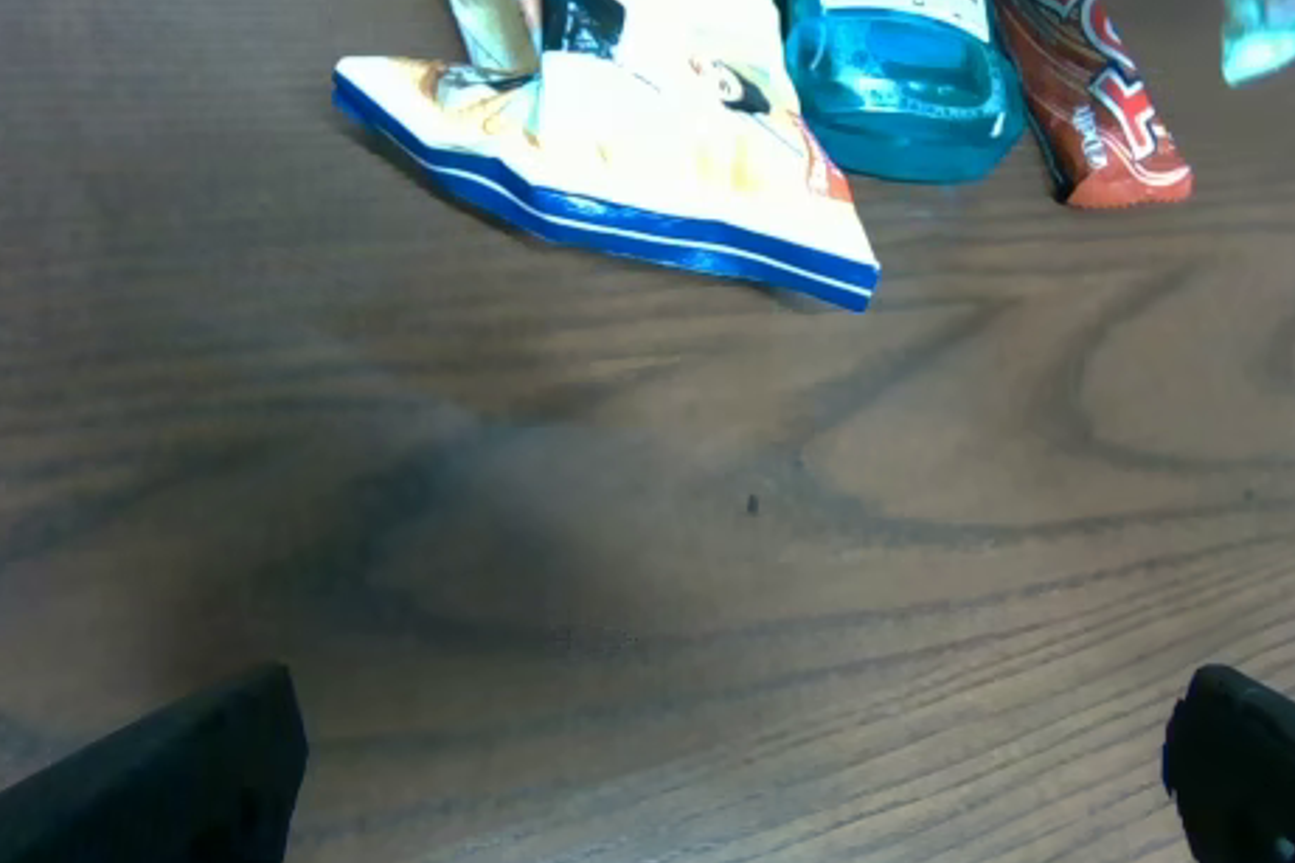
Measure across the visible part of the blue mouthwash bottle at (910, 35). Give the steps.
True size ≈ 6.6 cm
Endpoints: (787, 35), (993, 35)
Apparent size = 993 − 787 = 206 px
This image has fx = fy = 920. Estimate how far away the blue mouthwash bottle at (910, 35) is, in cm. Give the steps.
Distance = focal length × true size / apparent size = 920 × 6.6 / 206 = 29.5 cm
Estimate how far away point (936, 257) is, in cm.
29.0
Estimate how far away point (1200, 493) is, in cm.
28.4
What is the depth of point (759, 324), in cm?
26.1
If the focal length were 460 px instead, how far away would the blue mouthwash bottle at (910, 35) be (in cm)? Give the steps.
Distance = focal length × true size / apparent size = 460 × 6.6 / 206 = 14.7 cm
